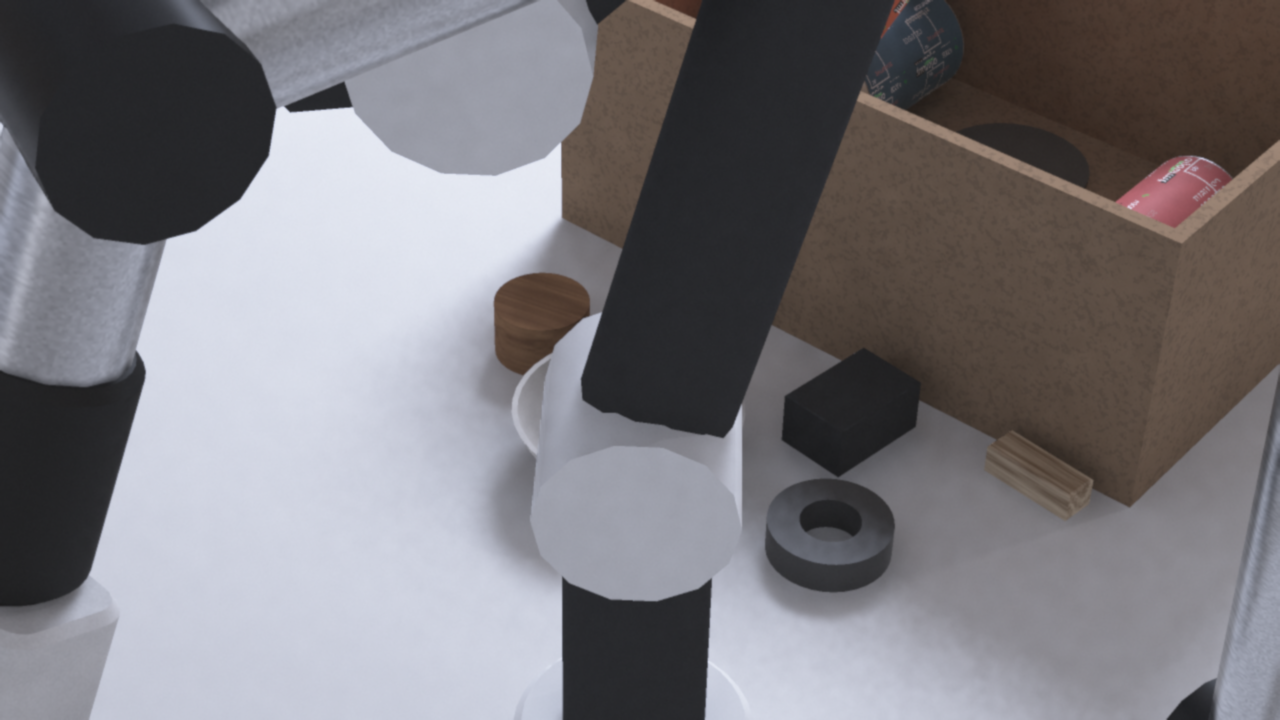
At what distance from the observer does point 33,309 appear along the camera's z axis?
531mm

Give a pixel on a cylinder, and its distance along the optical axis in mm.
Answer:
[535, 317], 1298 mm

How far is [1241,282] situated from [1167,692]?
228mm

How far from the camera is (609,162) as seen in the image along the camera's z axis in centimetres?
137.9

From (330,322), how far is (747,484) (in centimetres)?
27.1

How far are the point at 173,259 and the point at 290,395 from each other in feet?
0.496

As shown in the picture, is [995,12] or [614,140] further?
[995,12]

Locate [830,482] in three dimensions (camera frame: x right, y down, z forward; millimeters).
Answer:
(99, 63, 1216)

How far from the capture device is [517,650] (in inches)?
45.01

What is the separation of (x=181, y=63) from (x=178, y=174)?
0.028m

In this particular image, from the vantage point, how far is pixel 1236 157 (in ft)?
4.732

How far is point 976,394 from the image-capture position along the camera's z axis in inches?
49.94

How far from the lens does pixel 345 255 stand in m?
1.398

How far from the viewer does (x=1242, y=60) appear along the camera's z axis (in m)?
1.406

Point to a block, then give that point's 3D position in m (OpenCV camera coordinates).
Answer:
(1038, 475), at (0.208, 0.060, 1.224)

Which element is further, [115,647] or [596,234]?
[596,234]

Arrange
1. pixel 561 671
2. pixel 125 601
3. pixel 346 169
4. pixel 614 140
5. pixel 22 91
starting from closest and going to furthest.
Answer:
pixel 22 91 < pixel 561 671 < pixel 125 601 < pixel 614 140 < pixel 346 169

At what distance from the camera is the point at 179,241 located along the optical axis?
140.6 centimetres

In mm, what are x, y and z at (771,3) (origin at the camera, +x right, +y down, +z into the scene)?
(45, -121, 799)
